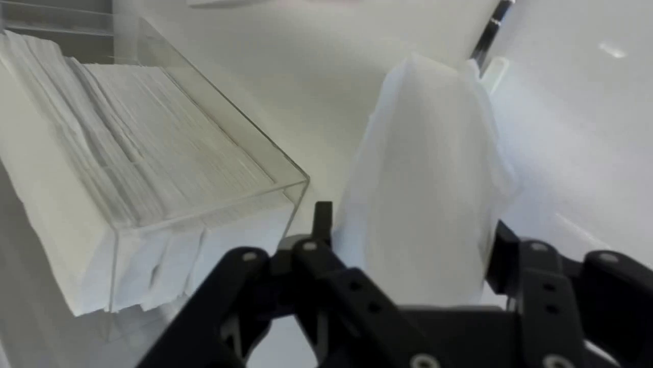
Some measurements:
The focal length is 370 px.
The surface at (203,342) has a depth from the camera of 8.2 cm.
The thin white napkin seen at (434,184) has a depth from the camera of 16.5 cm.
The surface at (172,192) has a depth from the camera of 27.2 cm.
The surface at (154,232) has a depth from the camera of 23.1 cm.
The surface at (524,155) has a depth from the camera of 21.0 cm.
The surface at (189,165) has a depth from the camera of 30.6 cm.
